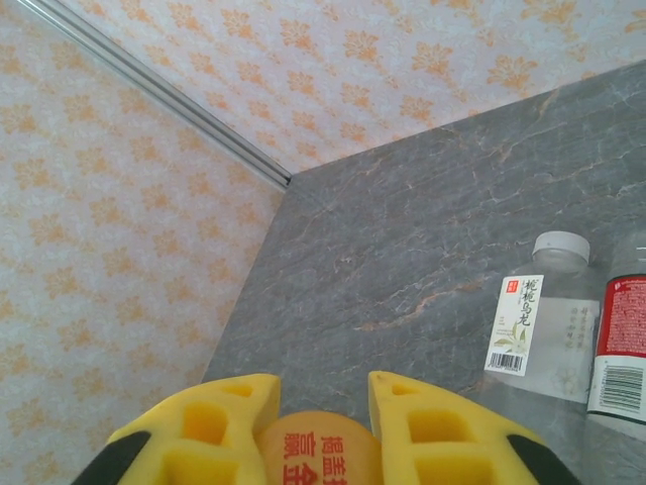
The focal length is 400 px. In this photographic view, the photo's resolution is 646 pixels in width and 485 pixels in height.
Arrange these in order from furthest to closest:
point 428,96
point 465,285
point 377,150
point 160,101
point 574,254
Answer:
point 160,101 → point 377,150 → point 428,96 → point 465,285 → point 574,254

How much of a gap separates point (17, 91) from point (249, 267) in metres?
0.520

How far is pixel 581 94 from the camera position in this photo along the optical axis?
41.9cm

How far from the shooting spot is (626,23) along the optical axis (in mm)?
371

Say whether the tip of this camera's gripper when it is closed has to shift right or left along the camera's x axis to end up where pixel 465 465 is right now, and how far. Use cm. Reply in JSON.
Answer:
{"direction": "right", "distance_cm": 2.0}

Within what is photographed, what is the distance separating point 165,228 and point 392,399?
0.788m

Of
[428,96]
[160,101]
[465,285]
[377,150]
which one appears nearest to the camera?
[465,285]

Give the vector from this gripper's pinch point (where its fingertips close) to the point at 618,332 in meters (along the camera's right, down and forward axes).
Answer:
(0.182, 0.023, 0.151)

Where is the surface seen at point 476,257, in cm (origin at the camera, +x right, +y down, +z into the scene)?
(15.9, 1.9, 41.7)

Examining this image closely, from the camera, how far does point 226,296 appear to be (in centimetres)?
85.8

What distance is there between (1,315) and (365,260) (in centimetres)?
58.9

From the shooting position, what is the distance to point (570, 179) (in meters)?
0.381

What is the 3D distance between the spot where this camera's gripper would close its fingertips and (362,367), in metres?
0.386

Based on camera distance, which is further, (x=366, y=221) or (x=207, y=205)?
(x=207, y=205)

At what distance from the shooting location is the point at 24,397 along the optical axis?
640 mm

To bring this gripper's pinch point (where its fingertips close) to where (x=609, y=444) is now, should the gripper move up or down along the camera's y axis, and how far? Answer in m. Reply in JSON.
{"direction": "down", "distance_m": 0.103}

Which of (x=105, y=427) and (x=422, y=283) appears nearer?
(x=422, y=283)

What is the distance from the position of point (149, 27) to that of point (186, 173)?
0.272 meters

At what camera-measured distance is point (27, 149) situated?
0.656 metres

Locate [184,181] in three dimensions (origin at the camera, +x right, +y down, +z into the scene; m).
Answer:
(-0.295, -0.119, 0.812)

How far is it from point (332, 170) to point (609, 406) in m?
0.598

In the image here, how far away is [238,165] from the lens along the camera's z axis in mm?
886

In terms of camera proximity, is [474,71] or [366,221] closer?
[474,71]

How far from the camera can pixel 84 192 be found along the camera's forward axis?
70.3cm

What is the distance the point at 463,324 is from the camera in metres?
0.390

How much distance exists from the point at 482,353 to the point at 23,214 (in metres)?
0.723

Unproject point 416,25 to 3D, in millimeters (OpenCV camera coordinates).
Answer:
(104, -249, 456)
